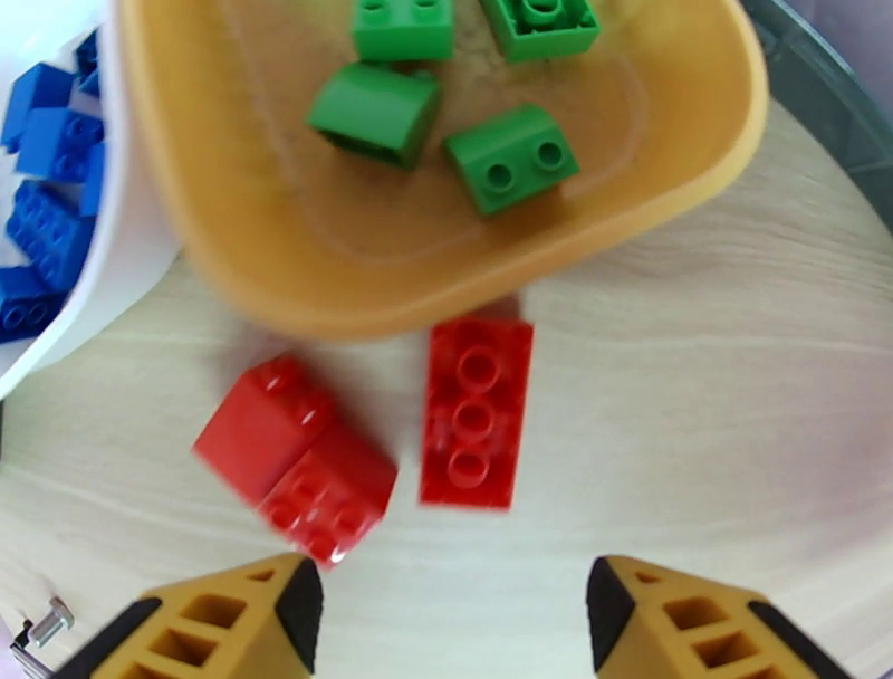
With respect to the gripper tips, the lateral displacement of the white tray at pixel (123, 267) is 97 mm to the left.
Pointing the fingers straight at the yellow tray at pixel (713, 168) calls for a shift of 60 mm to the right and 81 mm up.
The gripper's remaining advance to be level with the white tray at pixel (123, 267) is 50 mm.
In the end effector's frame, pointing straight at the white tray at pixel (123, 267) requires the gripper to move up.
